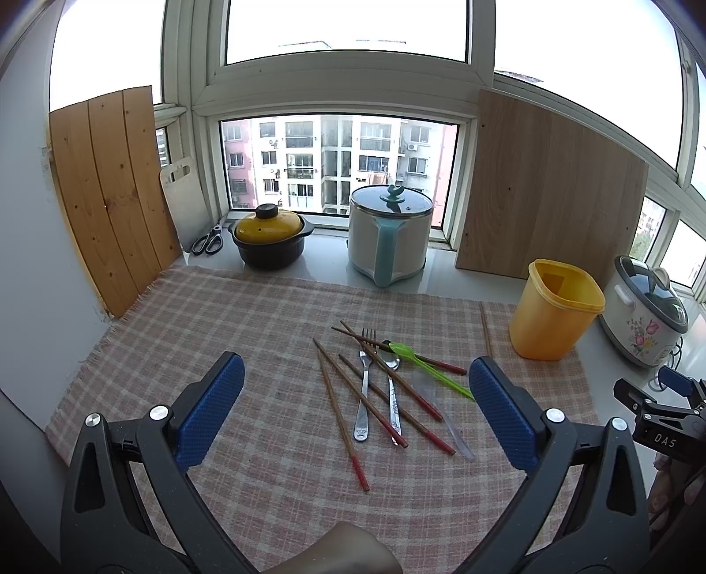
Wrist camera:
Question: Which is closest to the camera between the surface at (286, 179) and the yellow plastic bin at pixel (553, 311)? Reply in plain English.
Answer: I'd say the yellow plastic bin at pixel (553, 311).

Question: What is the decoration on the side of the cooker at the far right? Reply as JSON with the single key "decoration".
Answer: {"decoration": "flowers"}

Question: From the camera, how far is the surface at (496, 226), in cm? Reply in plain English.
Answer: 53.8 cm or so.

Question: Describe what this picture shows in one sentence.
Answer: Two robot gripper arms with blue pads reach over a cloth-covered surface where chopsticks and other utensils lie in a pile, with pots, a yellow container and boards arranged in front of windows.

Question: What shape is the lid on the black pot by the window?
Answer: The lid is round and domed.

